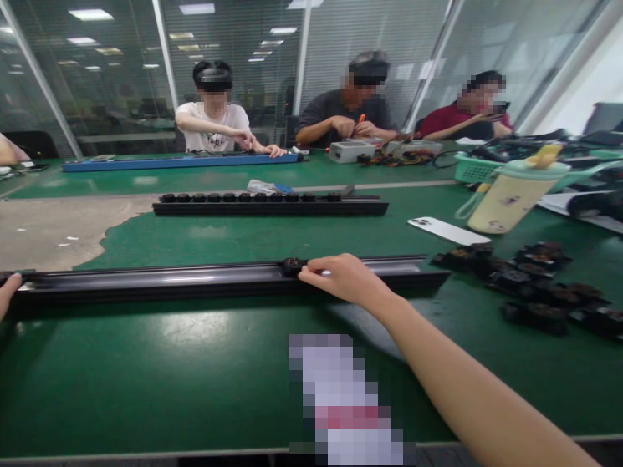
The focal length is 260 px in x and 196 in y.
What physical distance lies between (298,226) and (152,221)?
388 millimetres

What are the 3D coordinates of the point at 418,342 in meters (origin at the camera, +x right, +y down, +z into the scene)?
(0.105, 0.150, 0.303)

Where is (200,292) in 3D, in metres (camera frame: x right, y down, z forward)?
(-0.175, 0.126, 0.386)

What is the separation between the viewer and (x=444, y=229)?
2.312ft

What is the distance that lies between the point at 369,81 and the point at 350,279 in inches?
61.15

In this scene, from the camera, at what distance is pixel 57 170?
40.37 inches

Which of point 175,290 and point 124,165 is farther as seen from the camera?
point 124,165

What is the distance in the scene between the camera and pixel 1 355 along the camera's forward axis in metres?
0.227

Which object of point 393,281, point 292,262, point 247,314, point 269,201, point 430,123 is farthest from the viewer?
point 430,123

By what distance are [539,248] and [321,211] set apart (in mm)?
418

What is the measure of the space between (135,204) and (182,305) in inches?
22.47

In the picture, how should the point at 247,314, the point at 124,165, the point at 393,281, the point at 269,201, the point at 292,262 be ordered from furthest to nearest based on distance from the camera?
the point at 124,165 → the point at 269,201 → the point at 393,281 → the point at 292,262 → the point at 247,314

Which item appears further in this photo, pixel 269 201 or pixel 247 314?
pixel 269 201

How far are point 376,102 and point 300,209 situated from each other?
4.029 feet

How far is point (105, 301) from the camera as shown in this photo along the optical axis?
0.344 m

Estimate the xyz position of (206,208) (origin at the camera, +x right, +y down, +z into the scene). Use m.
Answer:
(-0.283, -0.095, 0.685)

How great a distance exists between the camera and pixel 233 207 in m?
0.700

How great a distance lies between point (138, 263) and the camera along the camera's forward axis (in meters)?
0.440

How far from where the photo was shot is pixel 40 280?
12.95 inches

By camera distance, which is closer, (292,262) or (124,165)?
(292,262)

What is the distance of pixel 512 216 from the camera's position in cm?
67.1

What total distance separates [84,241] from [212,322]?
43.5 centimetres

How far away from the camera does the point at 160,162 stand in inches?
42.47
